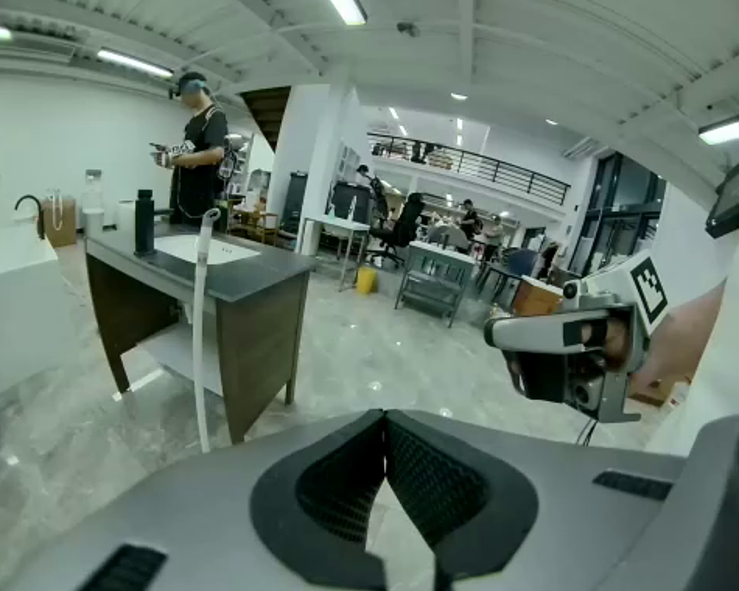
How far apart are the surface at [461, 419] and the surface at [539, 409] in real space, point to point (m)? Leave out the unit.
0.73
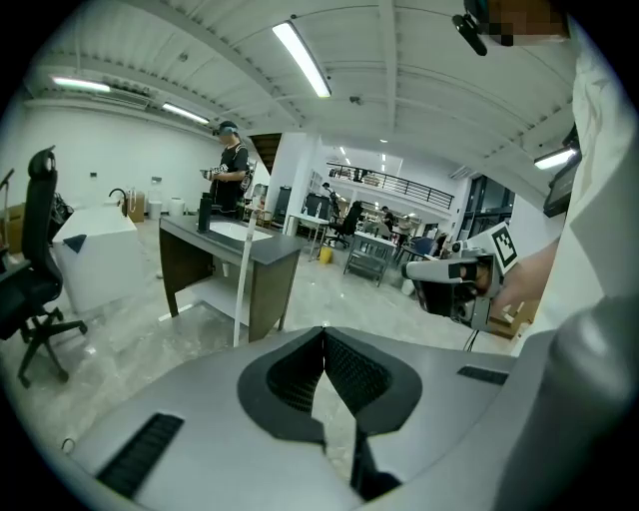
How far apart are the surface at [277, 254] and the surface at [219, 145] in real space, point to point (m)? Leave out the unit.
5.48
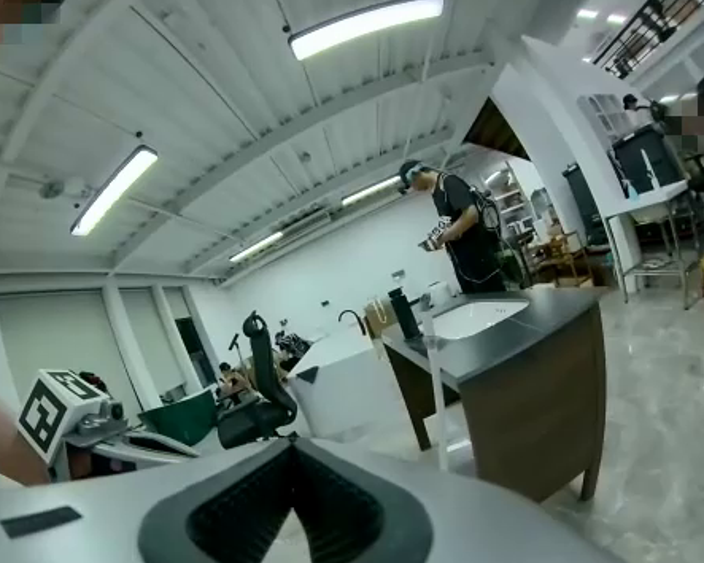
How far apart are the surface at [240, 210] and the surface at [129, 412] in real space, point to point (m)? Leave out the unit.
3.37
